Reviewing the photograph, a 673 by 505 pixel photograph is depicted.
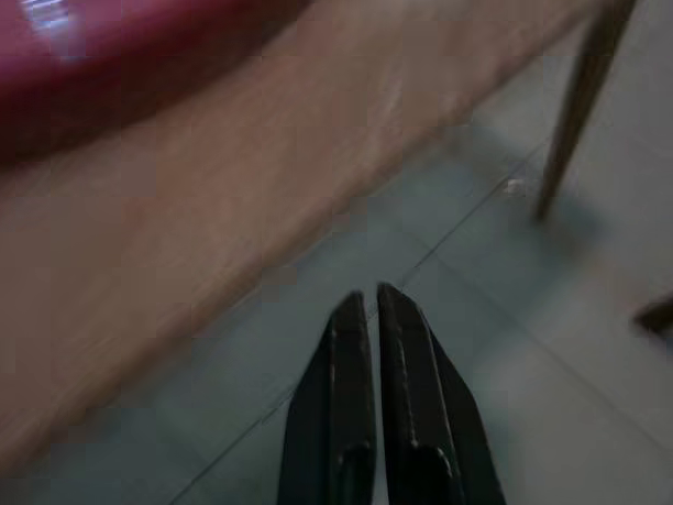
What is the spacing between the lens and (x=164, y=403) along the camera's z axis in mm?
784

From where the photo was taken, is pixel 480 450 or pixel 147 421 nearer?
pixel 480 450

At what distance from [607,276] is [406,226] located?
38.9cm

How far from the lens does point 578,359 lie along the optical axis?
0.790 metres

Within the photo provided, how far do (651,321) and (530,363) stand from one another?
0.236 metres

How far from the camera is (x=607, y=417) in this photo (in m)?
0.760

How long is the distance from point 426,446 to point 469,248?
827 millimetres

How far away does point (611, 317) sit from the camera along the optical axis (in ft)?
2.661

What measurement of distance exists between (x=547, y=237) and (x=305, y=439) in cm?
89.8

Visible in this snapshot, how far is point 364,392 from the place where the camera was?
72 mm

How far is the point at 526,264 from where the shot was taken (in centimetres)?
84.4

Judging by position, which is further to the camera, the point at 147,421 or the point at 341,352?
the point at 147,421

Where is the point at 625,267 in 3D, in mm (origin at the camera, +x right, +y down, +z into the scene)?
(546, 29, 838)

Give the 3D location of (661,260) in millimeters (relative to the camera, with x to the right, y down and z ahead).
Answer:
(617, 15, 840)

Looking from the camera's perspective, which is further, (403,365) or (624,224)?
(624,224)

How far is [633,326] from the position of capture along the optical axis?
80.6cm

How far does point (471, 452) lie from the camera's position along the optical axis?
68 millimetres

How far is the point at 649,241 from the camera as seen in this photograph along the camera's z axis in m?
0.855

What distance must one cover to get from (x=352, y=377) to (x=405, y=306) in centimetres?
2.5

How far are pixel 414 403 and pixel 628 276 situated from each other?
93.2cm

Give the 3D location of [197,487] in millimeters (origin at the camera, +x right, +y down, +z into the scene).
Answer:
(-230, 388, 728)
